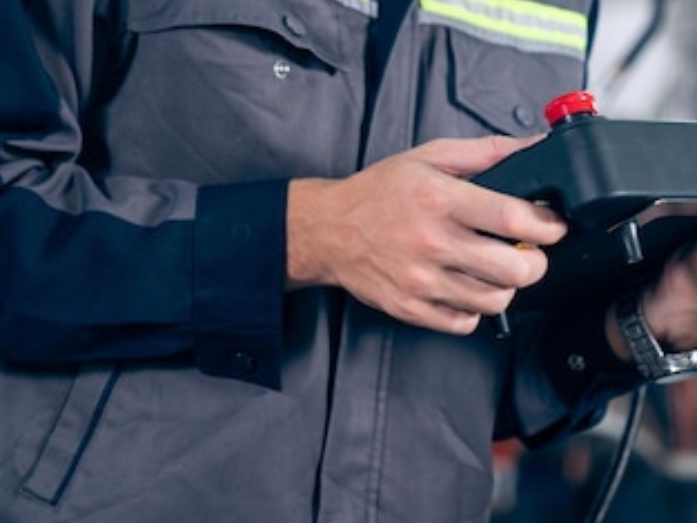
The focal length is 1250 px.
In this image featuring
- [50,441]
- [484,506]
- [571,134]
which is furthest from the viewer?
[484,506]

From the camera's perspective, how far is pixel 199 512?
0.87 meters

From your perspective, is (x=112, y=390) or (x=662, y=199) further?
(x=112, y=390)

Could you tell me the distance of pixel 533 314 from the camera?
3.54 feet

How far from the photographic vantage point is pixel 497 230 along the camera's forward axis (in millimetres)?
697

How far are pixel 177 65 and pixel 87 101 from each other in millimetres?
68

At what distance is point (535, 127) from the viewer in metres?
1.04

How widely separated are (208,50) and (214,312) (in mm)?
195

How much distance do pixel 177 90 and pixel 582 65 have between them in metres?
0.41

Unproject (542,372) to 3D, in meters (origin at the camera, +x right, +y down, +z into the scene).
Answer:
(0.17, 0.09, 1.07)

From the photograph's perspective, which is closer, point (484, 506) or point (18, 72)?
point (18, 72)

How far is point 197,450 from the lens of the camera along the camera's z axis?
2.84 ft

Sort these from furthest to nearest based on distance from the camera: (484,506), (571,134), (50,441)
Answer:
1. (484,506)
2. (50,441)
3. (571,134)

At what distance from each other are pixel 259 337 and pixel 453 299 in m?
0.13

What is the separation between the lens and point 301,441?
2.91ft

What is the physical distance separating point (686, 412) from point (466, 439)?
9.50 feet

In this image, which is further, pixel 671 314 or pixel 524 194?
pixel 671 314

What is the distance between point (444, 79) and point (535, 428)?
0.32 m

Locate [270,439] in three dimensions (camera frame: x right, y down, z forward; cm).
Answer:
(-5, 12, 88)

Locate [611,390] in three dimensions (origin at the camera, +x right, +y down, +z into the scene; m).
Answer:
(0.22, 0.11, 1.03)

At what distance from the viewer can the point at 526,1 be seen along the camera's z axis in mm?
1048

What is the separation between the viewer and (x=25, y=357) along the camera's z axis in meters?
0.82

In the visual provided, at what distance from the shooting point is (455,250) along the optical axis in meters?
0.70
